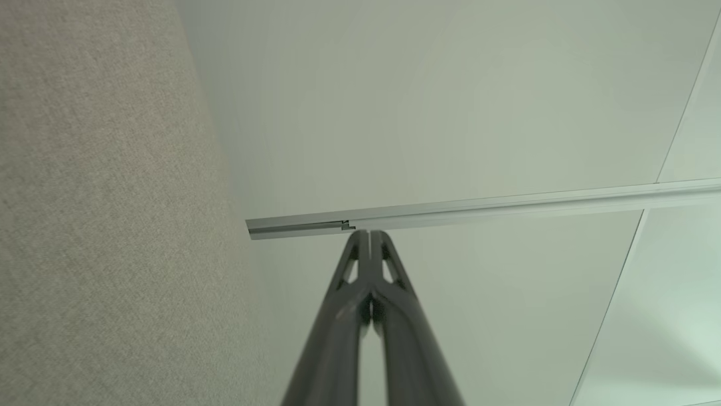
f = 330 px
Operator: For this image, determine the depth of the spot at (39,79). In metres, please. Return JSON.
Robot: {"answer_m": 0.153}
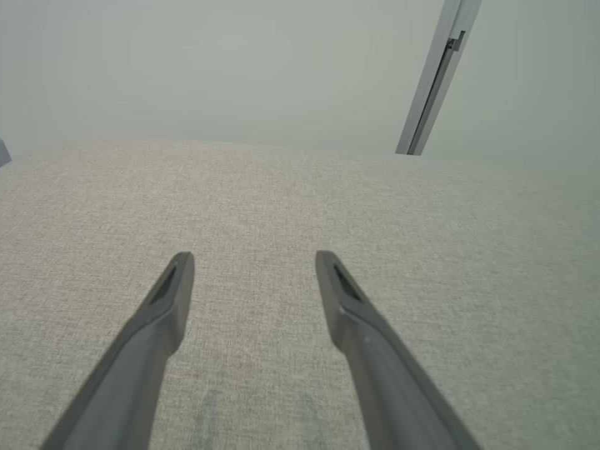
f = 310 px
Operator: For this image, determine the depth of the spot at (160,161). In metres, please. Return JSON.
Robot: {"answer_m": 0.337}
